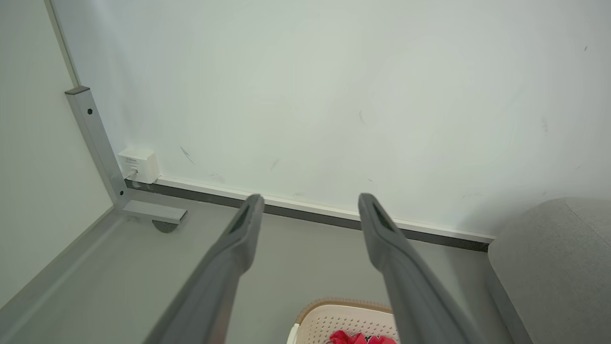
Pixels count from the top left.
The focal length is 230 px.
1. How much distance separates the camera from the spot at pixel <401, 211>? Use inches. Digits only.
28.6
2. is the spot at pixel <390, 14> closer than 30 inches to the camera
yes
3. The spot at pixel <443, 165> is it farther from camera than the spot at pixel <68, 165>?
yes
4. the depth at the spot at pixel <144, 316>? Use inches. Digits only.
19.6
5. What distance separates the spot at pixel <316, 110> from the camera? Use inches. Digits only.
22.7
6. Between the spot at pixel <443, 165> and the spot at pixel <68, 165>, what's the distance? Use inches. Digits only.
35.2
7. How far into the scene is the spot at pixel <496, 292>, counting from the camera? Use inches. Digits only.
22.5
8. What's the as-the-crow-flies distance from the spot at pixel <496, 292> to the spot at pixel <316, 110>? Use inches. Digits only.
25.7
